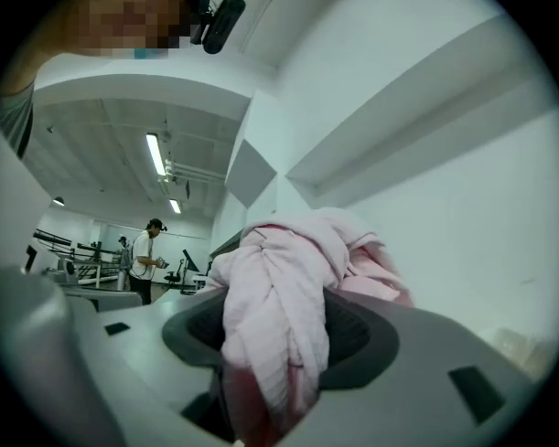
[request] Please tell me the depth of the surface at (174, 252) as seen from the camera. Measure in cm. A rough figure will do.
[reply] 400 cm.
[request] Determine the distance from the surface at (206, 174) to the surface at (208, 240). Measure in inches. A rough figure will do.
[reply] 122 in.
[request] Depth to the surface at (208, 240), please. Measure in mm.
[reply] 4719 mm.
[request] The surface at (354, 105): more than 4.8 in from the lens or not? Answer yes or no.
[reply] Yes.
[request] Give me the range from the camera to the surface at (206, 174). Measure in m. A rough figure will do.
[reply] 2.37 m.
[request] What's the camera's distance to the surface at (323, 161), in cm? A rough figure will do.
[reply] 44 cm.
